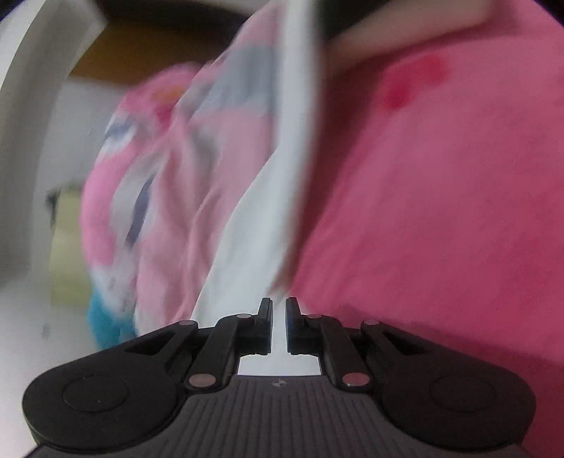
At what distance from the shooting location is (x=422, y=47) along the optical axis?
0.417 ft

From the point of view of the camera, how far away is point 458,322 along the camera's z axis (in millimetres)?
87

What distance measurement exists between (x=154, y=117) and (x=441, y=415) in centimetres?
78.7

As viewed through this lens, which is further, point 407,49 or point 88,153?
point 88,153

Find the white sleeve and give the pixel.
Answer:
(257, 211)

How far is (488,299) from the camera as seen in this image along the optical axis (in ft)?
0.252

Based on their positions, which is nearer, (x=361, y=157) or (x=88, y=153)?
(x=361, y=157)

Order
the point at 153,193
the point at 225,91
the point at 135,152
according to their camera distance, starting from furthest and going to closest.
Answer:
the point at 135,152
the point at 153,193
the point at 225,91

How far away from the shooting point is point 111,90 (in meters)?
1.694

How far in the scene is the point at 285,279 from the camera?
0.233 m

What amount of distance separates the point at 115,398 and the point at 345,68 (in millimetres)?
280

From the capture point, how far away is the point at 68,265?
5.597 feet

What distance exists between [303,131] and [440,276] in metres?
0.153

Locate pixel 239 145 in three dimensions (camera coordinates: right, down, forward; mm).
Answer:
(-62, -147, 377)

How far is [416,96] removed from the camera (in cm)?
13.3

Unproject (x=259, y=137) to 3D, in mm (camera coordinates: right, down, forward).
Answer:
(-30, -151, 359)

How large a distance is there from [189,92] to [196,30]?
1.821 meters

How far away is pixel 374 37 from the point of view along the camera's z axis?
0.143 meters
